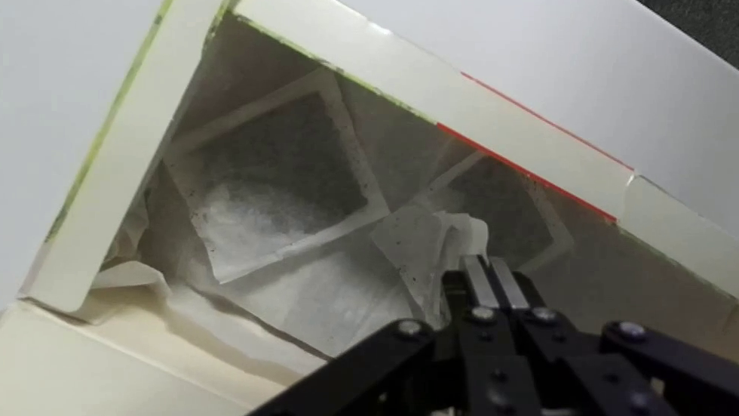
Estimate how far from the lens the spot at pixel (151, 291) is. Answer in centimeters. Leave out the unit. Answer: 21.5
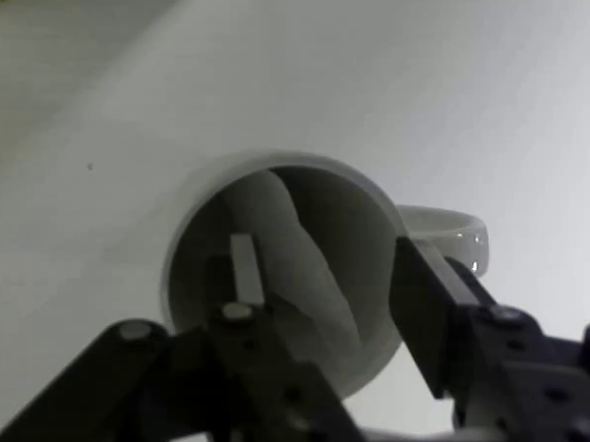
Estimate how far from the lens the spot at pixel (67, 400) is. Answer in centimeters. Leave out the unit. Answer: 10.1
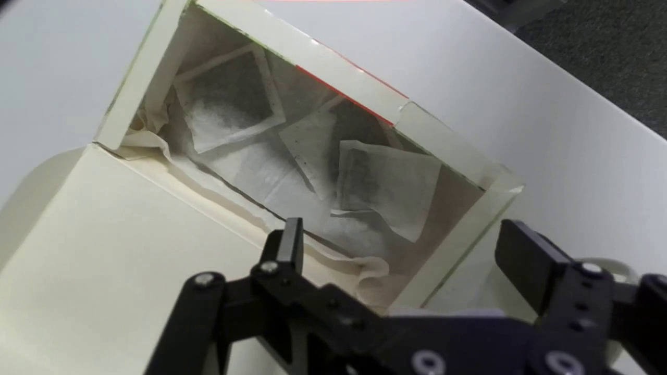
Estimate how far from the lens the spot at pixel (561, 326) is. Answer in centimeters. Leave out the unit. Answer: 8.8
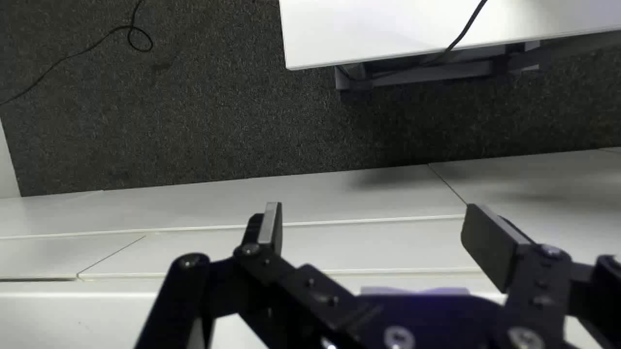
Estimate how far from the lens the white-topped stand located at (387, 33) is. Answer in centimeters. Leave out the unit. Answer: 49.4
